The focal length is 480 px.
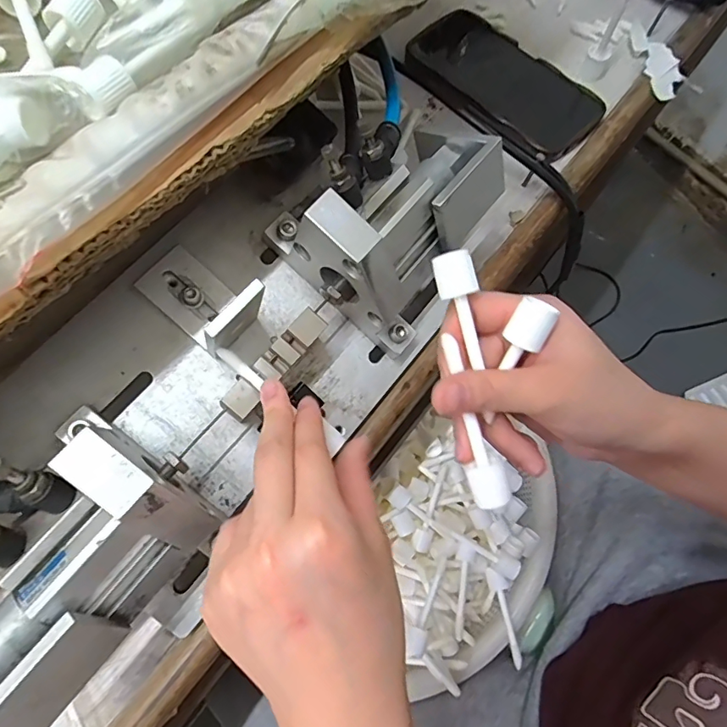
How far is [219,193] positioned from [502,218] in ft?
0.692

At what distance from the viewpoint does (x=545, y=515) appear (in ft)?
1.534

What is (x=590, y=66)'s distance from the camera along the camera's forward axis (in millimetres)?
426

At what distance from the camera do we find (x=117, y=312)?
0.872ft

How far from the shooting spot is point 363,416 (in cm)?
29.7

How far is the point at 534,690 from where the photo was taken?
369 millimetres

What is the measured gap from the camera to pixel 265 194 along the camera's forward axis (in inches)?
11.97

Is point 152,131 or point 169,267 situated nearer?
point 152,131

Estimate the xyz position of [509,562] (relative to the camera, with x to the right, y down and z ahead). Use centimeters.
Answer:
(12.9, 17.6, 42.0)

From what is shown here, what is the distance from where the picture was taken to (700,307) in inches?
49.36

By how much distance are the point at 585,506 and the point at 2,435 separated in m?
0.448

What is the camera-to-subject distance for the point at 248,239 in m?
0.295

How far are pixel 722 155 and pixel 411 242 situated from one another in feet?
4.541

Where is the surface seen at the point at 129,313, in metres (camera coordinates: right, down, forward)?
(-0.130, -0.027, 0.267)

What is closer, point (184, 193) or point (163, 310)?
point (184, 193)

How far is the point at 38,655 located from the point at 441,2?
564 mm

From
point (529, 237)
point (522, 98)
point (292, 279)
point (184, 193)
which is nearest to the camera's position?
point (184, 193)

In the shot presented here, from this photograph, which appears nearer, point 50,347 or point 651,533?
point 50,347

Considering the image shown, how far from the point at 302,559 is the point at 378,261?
14.9 centimetres

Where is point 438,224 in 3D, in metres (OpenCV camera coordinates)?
(0.042, -0.078, 0.274)

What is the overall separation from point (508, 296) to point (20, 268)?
205mm

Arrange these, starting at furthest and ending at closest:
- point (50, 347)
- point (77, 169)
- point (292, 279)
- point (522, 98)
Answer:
1. point (522, 98)
2. point (292, 279)
3. point (50, 347)
4. point (77, 169)

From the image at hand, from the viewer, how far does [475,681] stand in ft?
1.313
